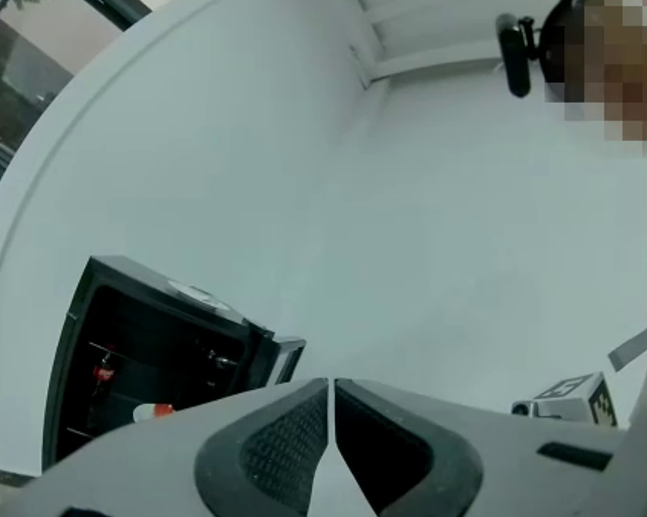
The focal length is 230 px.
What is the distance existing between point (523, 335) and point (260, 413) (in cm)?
76.9

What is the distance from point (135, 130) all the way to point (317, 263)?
2.699ft

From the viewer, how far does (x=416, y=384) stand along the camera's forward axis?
60.4 centimetres

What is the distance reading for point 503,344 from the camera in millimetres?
538

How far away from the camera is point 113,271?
0.326 m

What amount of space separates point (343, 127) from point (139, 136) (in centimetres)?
106.8

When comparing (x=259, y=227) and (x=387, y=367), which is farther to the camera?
(x=259, y=227)

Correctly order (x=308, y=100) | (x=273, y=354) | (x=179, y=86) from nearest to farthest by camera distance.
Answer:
(x=273, y=354) → (x=179, y=86) → (x=308, y=100)

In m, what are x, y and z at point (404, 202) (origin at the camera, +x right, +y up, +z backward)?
(0.334, 0.233, -0.917)

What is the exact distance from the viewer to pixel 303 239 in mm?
1073

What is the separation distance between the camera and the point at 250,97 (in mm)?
832

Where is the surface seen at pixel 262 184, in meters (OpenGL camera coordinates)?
(-0.259, 0.317, -0.947)

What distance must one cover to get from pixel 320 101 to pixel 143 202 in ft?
3.283

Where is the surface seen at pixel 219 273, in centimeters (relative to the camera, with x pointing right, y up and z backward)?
(-40.7, -5.4, -85.8)

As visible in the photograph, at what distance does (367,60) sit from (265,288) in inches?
65.78

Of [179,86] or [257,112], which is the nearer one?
[179,86]

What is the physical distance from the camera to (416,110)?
1156mm

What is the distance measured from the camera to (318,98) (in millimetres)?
1112

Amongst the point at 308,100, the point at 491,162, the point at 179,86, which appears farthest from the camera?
the point at 308,100

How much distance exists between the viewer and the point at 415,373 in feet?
2.036

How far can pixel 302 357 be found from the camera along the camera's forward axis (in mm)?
819

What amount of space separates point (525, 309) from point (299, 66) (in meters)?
1.402
